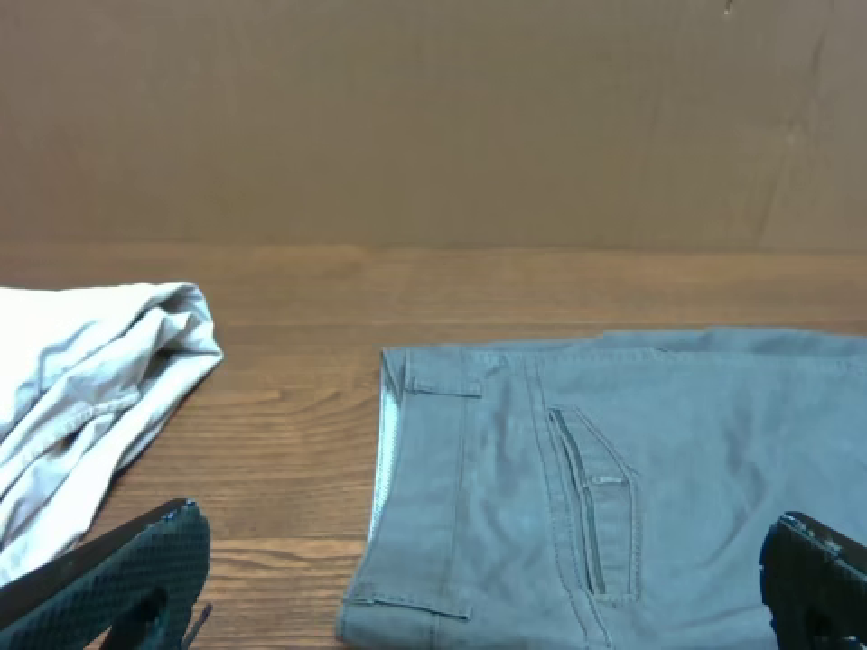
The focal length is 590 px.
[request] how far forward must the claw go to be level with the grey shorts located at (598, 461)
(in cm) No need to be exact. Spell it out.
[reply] Twenty centimetres.
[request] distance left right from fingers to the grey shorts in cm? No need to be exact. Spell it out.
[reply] Six centimetres right.
